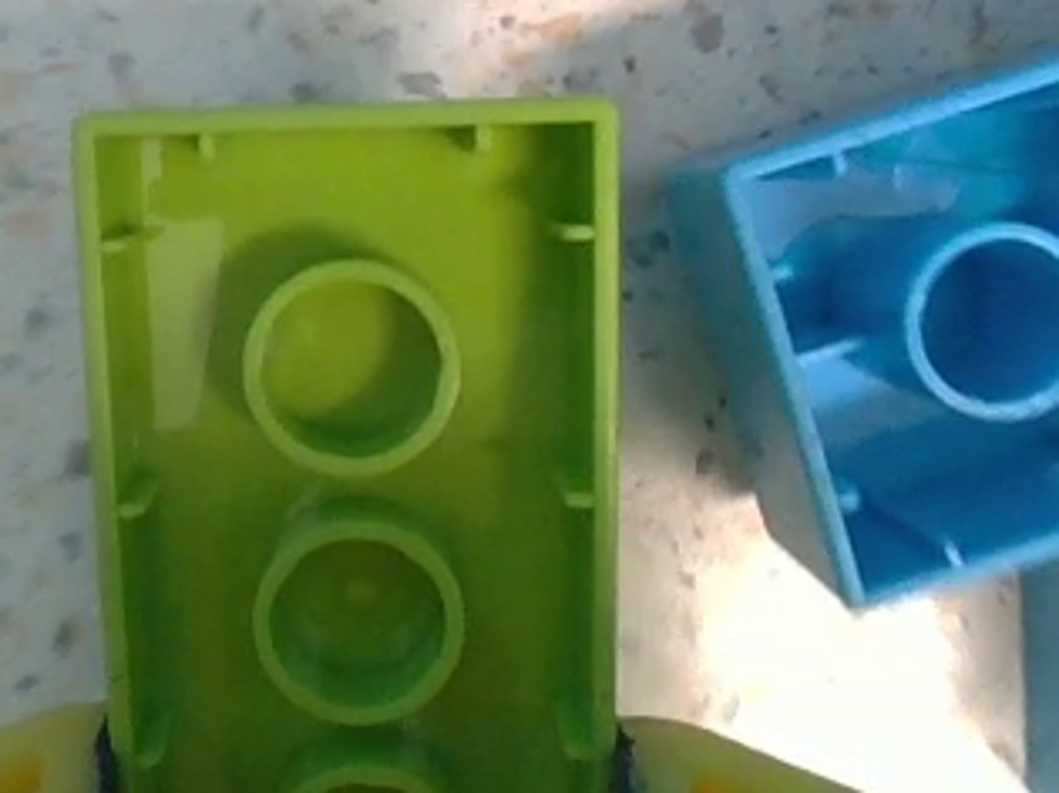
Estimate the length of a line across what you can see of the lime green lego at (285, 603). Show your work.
Real size: about 3.1 cm
Edge pixels: (106, 605), (610, 600)
Apparent size = sqrt((610 - 106)^2 + (605 - 600)^2) = 504 px
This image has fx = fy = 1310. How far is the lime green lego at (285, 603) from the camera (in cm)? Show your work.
Depth = focal length * real size / apparent size = 1310 * 3.1 / 504 = 8.1 cm
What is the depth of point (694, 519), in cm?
11.1
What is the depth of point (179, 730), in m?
0.090
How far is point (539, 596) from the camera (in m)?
0.088
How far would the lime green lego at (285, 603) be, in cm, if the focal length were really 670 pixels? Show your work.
Depth = focal length * real size / apparent size = 670 * 3.1 / 504 = 4.1 cm
